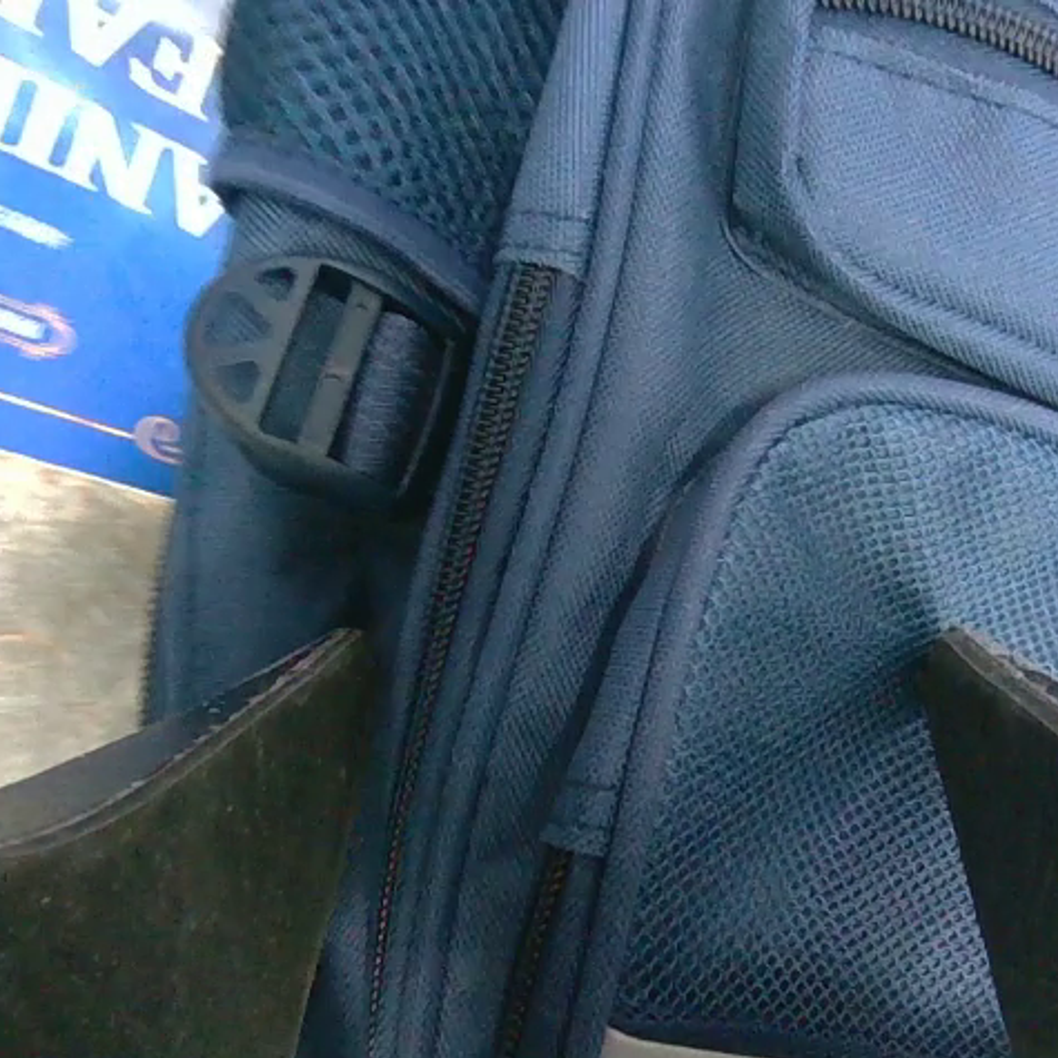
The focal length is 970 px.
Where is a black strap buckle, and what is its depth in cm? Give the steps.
Location: (299, 321)
Edge pixels: (285, 485), (352, 265)
Size in pixels = √((352 - 285)² + (485 - 265)²) = 230 px
Real size ≈ 3.0 cm
Distance = focal length × real size / size in pixels = 970 × 3.0 / 230 = 12.7 cm
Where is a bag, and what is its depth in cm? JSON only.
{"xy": [805, 350], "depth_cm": 13.6}
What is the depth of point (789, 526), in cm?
12.8
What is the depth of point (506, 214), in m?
0.126
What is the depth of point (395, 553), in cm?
14.1
